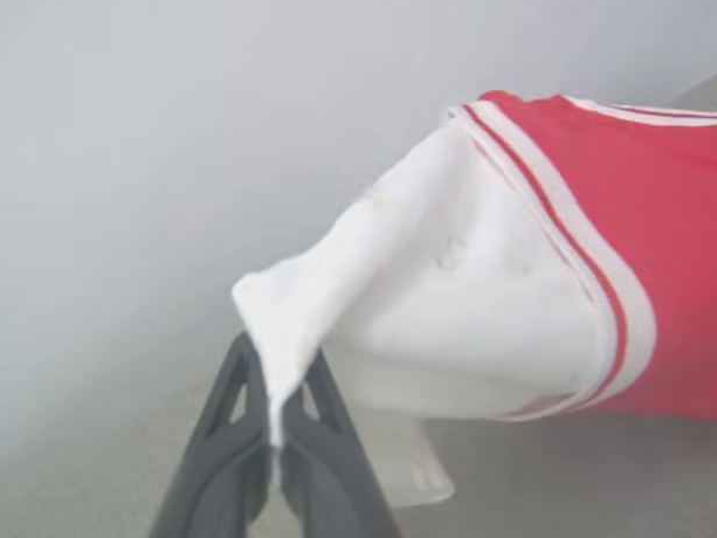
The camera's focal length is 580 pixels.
Q1. Let me know the depth of the spot at pixel (124, 74).
Options: 25.4 centimeters | 41.8 centimeters
A1. 41.8 centimeters

Q2. Next: depth of the spot at pixel (42, 419) minus depth of the spot at pixel (609, 523).
Options: 37.5 centimeters | 23.8 centimeters | 15.1 centimeters | 9.6 centimeters
A2. 23.8 centimeters

Q3. The spot at pixel (530, 508) is it farther from camera than the spot at pixel (195, 324)?
Options: Yes | No
A3. No

Q4. Depth reading at the spot at pixel (25, 96)?
Options: 39.3 centimeters | 83.2 centimeters
A4. 39.3 centimeters

Q5. Give me the range from the camera to the spot at pixel (274, 6).
Options: 82.4 centimeters | 44.7 centimeters
A5. 44.7 centimeters

Q6. Let me check the distance from the spot at pixel (530, 508) to the spot at pixel (274, 6).
Options: 64.0 centimeters | 23.5 centimeters | 14.2 centimeters | 38.8 centimeters
A6. 38.8 centimeters

Q7. Judging from the image, how far is the spot at pixel (609, 523) from the spot at pixel (195, 324)?
Options: 27.2 centimeters | 13.0 centimeters | 39.5 centimeters | 18.8 centimeters
A7. 39.5 centimeters

